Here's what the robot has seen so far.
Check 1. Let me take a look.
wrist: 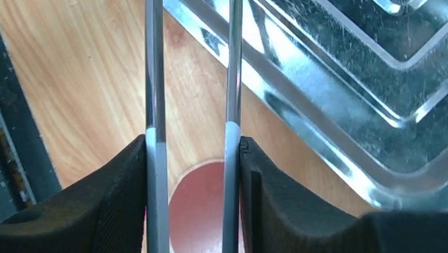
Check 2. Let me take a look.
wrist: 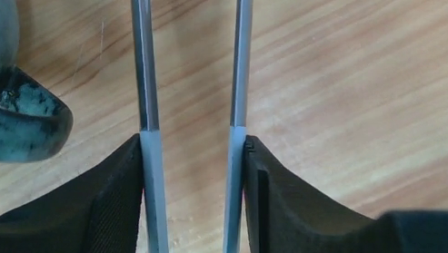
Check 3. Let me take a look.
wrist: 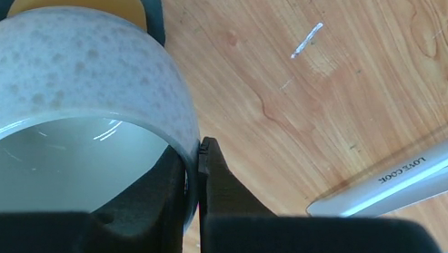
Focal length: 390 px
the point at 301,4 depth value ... 0.210 m
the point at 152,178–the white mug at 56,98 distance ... 0.033 m
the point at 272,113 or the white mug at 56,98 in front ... the white mug at 56,98
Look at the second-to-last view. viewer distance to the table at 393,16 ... 0.181 m
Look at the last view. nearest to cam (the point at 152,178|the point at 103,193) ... the point at 152,178
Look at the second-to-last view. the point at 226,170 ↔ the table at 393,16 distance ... 0.107 m
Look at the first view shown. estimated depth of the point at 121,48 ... 0.248 m
